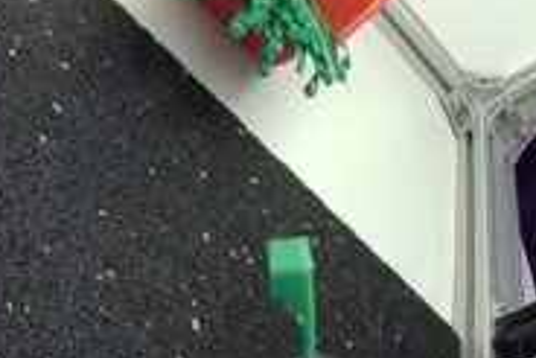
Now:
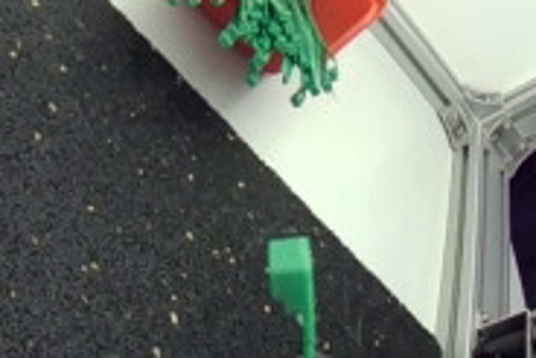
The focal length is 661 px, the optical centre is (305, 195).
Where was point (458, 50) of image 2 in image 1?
[457, 35]
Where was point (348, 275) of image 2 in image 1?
[365, 269]
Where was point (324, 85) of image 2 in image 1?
[338, 74]
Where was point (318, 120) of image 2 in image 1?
[322, 111]
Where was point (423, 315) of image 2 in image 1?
[441, 307]
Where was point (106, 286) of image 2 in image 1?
[124, 295]
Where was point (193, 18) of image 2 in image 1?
[197, 9]
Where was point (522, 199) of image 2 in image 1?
[525, 184]
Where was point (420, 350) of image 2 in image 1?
[439, 343]
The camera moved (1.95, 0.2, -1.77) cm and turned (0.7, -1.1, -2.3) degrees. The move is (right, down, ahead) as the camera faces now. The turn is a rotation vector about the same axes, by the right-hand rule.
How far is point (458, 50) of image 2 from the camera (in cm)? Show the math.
Same point in image 1: (457, 35)
Lens distortion: too large to triangulate
Estimated depth ≈ 83.7 cm
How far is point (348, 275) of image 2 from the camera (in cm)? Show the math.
Same point in image 1: (365, 269)
Lens distortion: small
Corrected for the turn = (365, 269) rotated by (-0.7, 1.1, 2.3) degrees = (375, 280)
Parallax in x = 375 - 348 = 27 px
Pixels from centre = 375 - 305 = 70 px
Depth = (focal length * move right - pixels from centre * move ahead) / parallax = (661 * 1.95 - 70 * (-1.77)) / 27 = (1288.95 - (-123.9)) / 27 = 1412.85 / 27 = 52.3 cm
